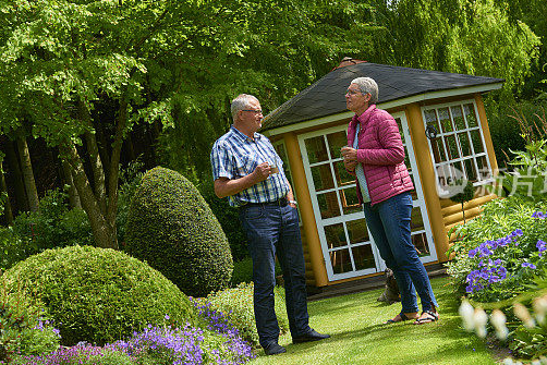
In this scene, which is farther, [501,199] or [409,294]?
[501,199]

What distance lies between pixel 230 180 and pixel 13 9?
5169 millimetres

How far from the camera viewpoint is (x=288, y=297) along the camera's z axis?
19.2ft

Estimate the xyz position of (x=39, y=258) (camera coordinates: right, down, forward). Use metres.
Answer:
(-1.88, 0.61, 6.07)

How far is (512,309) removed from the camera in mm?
4273

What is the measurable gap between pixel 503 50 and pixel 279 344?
422 inches

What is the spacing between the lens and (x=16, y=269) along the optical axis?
590 cm

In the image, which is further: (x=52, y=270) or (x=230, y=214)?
(x=230, y=214)

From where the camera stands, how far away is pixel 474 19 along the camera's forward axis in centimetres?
1429

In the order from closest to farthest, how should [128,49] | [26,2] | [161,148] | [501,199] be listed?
[501,199], [26,2], [128,49], [161,148]

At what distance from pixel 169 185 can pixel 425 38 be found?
7005 mm

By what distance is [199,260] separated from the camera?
7.84 meters

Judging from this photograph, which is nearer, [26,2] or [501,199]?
[501,199]

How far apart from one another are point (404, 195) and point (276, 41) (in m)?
7.40

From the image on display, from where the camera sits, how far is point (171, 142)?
45.8 feet

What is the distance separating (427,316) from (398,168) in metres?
1.10

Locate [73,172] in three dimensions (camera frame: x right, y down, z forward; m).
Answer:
(-3.17, -0.15, 12.00)

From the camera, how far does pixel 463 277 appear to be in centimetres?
564

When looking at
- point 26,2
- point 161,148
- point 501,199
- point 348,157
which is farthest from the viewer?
point 161,148

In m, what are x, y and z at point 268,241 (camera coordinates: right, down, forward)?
(-0.04, 0.43, 5.55)

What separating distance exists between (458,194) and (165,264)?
3.92m

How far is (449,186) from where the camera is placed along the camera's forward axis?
9.76 m

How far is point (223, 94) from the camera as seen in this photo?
11.4m
